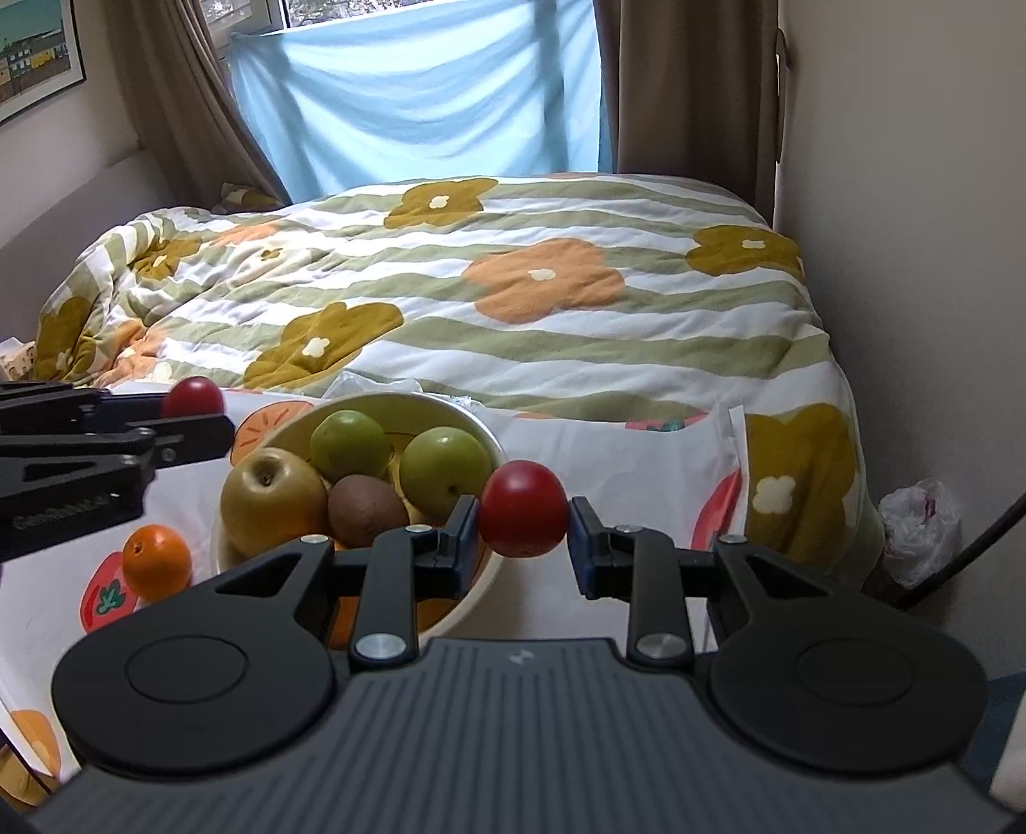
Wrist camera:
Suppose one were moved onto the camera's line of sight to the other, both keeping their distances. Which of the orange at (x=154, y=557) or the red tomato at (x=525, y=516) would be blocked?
the orange
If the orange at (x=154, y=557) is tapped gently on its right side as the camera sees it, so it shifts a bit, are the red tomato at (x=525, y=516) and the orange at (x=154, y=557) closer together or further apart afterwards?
further apart
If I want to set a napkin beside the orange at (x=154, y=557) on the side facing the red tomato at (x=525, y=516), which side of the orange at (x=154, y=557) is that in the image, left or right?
right
